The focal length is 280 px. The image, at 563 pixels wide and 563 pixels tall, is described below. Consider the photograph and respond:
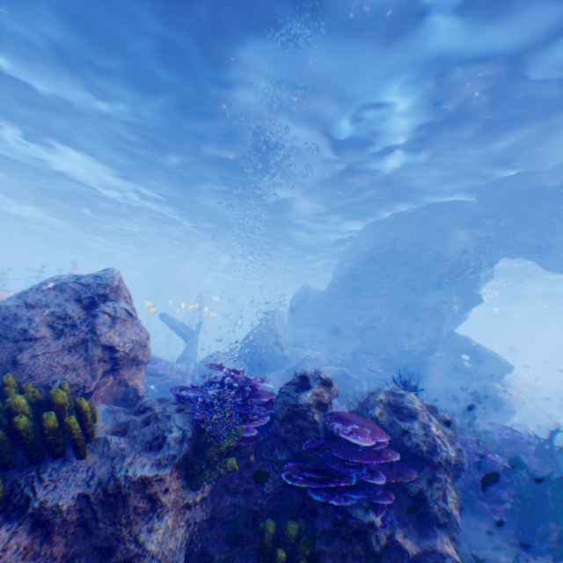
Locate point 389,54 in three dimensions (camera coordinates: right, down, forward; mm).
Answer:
(3278, -6890, 8562)

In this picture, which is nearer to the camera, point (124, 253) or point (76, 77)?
point (76, 77)

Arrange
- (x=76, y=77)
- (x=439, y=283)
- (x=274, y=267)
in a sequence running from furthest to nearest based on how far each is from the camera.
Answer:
(x=274, y=267) → (x=439, y=283) → (x=76, y=77)

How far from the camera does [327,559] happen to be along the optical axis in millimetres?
3287

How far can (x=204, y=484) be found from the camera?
3098mm

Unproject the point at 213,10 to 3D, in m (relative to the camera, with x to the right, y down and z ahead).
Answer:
(-1.94, -7.70, 8.02)

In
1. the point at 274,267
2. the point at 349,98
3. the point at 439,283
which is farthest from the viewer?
the point at 274,267

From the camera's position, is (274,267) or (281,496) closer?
(281,496)

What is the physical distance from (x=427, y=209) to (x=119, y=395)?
17682mm

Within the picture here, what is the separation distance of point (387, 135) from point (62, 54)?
12510mm

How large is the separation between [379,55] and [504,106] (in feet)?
16.2

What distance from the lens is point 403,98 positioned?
999 centimetres

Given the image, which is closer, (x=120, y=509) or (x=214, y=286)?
(x=120, y=509)

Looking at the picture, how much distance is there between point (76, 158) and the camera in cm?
1700

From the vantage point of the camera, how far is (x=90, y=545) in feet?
8.54

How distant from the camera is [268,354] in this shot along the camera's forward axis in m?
17.1

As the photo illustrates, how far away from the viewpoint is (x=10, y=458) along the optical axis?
2691mm

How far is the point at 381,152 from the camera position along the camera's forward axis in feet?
42.3

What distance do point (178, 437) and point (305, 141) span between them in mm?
12824

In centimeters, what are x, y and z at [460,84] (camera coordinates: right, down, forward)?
(583, -643, 917)

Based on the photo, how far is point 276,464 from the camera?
3750 millimetres

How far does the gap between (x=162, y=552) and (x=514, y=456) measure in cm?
576

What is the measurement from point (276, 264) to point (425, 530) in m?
32.8
